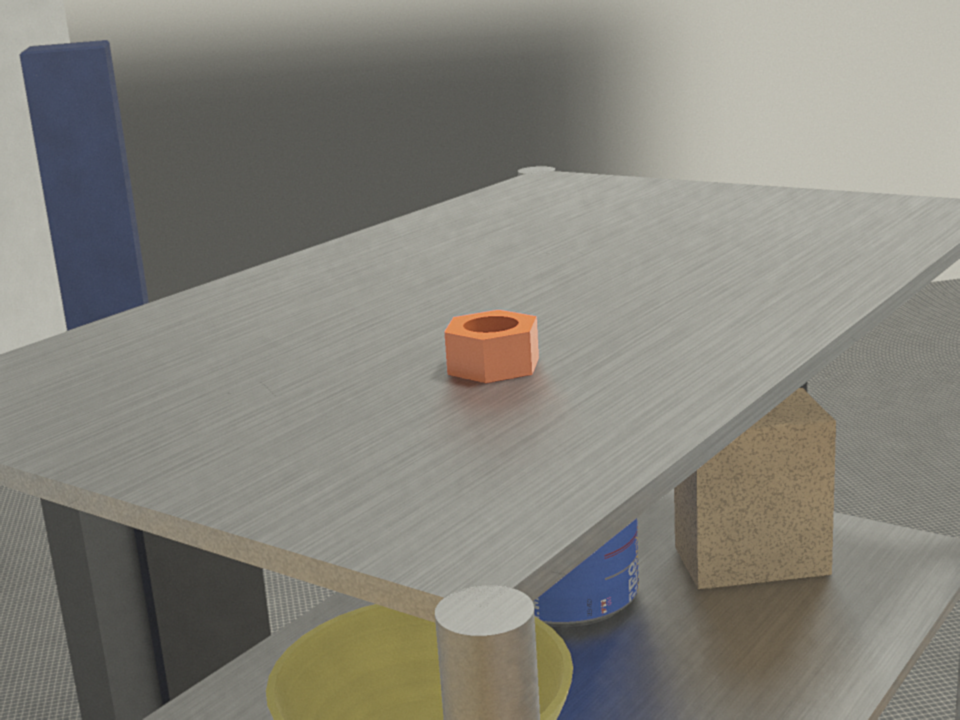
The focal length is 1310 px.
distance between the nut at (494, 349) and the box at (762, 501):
24 centimeters
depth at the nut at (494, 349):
38 centimeters
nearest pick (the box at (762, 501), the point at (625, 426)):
The point at (625, 426)
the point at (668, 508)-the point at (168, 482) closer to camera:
The point at (168, 482)
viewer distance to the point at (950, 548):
61 centimeters
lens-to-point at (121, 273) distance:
233 centimeters
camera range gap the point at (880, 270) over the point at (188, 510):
16 centimeters
